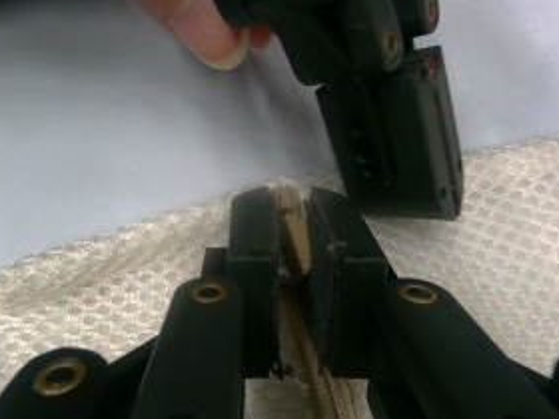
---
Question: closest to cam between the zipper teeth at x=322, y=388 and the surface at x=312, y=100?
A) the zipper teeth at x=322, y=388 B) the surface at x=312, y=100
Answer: A

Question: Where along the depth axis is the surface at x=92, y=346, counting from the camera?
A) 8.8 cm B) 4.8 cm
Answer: A

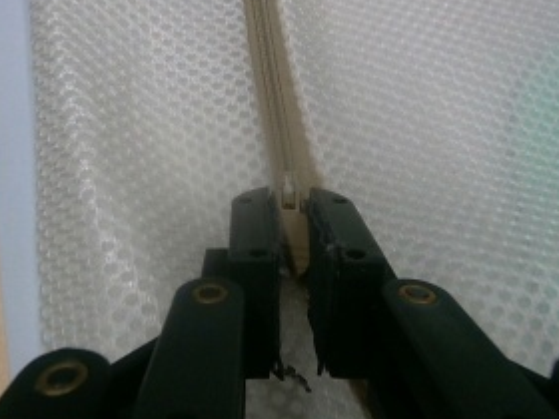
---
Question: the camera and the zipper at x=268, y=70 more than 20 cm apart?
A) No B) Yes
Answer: A

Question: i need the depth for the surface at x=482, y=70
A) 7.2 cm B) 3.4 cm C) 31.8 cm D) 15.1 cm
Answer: D

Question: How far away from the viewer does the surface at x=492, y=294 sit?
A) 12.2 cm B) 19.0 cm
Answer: A

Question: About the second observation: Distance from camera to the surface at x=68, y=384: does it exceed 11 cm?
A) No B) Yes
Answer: A

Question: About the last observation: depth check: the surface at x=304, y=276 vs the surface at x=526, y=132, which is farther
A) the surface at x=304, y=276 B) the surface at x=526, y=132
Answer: B

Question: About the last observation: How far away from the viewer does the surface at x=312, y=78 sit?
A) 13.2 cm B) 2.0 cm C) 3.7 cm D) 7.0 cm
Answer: A

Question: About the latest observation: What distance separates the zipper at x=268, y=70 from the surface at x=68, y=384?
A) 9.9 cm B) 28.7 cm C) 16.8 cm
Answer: A

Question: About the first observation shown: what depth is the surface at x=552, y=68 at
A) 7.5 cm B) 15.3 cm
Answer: B

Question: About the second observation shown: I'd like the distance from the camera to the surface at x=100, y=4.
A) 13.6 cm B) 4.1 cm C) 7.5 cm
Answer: A

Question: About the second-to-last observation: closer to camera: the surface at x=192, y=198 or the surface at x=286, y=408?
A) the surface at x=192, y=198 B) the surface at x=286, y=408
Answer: B

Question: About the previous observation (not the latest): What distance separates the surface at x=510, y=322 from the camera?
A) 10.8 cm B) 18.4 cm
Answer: A

